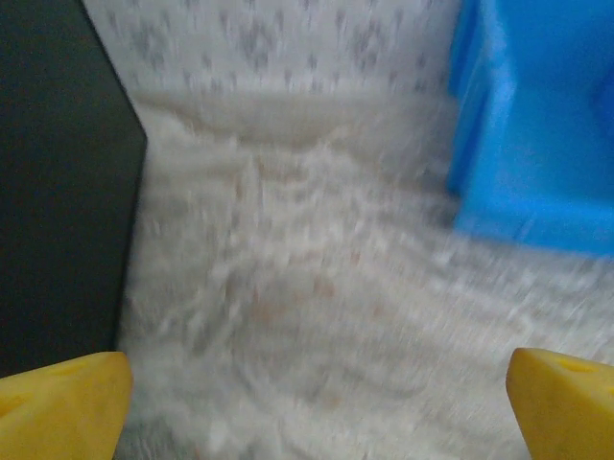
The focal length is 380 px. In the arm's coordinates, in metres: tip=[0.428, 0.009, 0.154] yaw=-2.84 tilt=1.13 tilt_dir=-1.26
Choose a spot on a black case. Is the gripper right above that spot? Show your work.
Black case: pixel (58, 192)
Where the gripper would land: (320, 458)
Offset right in the image ≈ -0.129 m
Offset up in the image ≈ 0.099 m
Image right, in the arm's axes = (cos(yaw), sin(yaw)) = (cos(-2.84), sin(-2.84)) = (-0.955, -0.297)
Image up, in the arm's axes = (-sin(yaw), cos(yaw)) = (0.297, -0.955)
Move = offset right × image right + offset up × image up = -0.129 × (-0.955, -0.297) + 0.099 × (0.297, -0.955) = (0.153, -0.056) m
New position = tip + move = (0.428, 0.009) + (0.153, -0.056) = (0.581, -0.047) m
Distance to move = √(0.153² + (-0.056)²) = 0.163 m
Lined up (within 0.02 m)? 0.163 ≥ 0.02, so no
